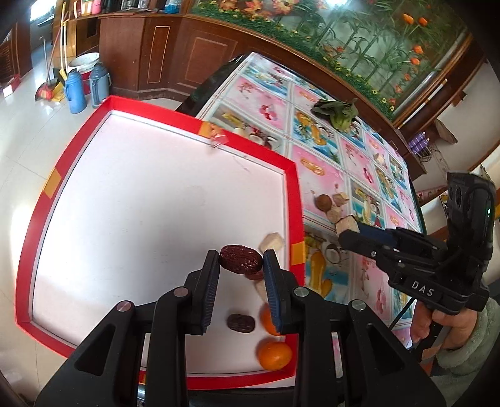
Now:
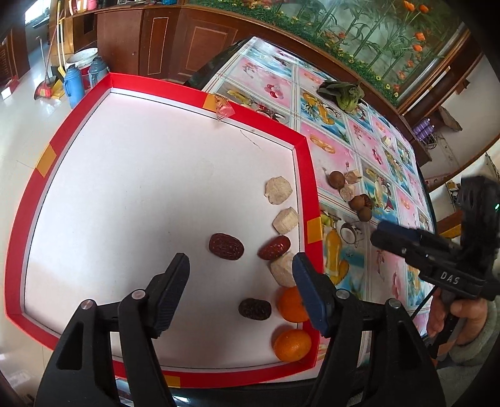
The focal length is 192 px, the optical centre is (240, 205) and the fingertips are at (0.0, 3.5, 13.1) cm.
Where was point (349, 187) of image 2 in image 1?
[336, 210]
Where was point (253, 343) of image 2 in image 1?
[238, 352]
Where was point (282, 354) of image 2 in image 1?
[265, 362]
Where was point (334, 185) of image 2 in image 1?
[321, 208]
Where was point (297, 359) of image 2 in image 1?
[279, 368]
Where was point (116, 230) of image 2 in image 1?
[117, 251]
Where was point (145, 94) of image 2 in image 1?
[144, 118]
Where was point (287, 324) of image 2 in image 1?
[271, 337]
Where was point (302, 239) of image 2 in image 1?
[286, 261]
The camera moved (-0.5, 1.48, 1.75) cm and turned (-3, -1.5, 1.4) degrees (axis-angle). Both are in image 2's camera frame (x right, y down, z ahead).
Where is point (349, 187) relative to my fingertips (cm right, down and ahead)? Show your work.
In image 1: (336, 210)
Lens distortion: too large to triangulate
Depth by eye: about 23.7 cm
Right of the camera: about 15.3 cm
Down from the camera: about -2.5 cm
From the fingertips = (right, down, depth) - fingertips = (15.3, -2.5, 23.7) - (0.0, 3.5, 13.1) = (15.3, -6.0, 10.6) cm
Between the fingers? no
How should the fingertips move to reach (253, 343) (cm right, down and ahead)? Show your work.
In image 1: (238, 352)
Lens distortion: too large to triangulate
Depth by eye: about 13.0 cm
Right of the camera: about 1.1 cm
Down from the camera: about 11.4 cm
From the fingertips = (right, down, depth) - fingertips = (1.1, 11.4, 13.0) - (0.0, 3.5, 13.1) = (1.1, 7.9, -0.1) cm
Between the fingers? no
